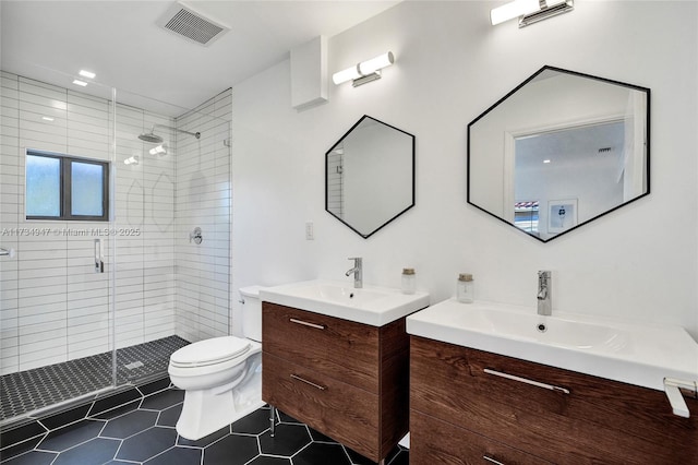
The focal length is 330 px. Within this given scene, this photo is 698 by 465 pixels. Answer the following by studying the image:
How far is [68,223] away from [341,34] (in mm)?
2670

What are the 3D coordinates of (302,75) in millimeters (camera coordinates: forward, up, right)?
(2197, 1043, -309)

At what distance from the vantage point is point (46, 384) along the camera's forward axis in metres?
2.43

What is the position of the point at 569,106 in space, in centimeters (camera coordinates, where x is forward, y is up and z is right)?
(133, 51, 89)

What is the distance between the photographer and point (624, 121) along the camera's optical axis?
1.23 metres

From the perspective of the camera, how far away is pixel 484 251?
154cm

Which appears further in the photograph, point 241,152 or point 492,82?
point 241,152

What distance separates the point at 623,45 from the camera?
4.02 ft

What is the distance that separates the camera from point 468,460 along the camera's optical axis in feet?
3.67

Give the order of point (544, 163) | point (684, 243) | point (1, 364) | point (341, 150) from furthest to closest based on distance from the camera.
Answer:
1. point (1, 364)
2. point (341, 150)
3. point (544, 163)
4. point (684, 243)

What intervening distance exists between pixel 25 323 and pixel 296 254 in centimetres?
224

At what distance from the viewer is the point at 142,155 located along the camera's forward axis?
9.84 ft

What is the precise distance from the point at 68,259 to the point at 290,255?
2.01 metres

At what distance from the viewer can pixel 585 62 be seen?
130 cm

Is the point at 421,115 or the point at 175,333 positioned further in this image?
the point at 175,333

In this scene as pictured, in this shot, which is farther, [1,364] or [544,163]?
[1,364]

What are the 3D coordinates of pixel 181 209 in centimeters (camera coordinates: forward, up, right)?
(330, 23, -167)

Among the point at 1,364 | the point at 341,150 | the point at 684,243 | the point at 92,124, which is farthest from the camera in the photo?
the point at 92,124

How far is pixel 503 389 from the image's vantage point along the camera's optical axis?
1050 mm

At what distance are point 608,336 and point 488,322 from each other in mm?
393

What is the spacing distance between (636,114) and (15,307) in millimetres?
3965

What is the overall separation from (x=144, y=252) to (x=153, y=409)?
5.04ft

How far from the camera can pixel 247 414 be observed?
208 cm
